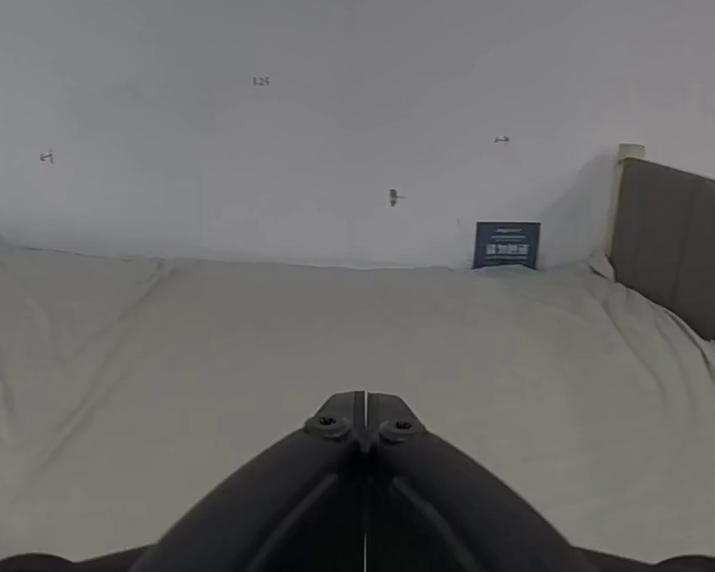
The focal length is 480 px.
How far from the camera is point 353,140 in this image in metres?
1.148

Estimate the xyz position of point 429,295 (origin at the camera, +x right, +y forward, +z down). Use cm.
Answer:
(15.7, 104.8, 2.2)

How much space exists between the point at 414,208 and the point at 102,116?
87.2cm

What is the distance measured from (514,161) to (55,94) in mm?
1267

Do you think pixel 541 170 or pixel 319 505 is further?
pixel 541 170

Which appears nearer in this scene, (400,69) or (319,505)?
(319,505)

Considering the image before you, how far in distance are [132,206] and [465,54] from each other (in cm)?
96.3

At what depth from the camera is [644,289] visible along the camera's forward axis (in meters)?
0.964

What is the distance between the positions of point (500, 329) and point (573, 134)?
2.012ft

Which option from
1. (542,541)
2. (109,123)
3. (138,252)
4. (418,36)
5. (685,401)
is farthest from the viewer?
(138,252)

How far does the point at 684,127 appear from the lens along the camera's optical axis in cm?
112.5

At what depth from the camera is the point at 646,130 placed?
3.710 ft

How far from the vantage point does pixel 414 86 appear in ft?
3.602

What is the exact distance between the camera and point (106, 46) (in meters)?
1.051

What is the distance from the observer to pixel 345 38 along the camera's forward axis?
1055 millimetres

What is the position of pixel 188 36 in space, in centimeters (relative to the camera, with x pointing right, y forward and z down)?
(-43.3, 104.8, -61.0)

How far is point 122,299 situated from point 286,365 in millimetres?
425

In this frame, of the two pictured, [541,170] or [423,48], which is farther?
[541,170]

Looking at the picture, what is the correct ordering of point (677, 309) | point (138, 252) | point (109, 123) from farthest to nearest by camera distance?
point (138, 252) > point (109, 123) > point (677, 309)

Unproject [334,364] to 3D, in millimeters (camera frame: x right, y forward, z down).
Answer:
(-37, 777, 127)

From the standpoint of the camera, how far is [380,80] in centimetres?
109.3

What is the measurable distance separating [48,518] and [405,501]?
531 millimetres

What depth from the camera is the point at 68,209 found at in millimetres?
1214
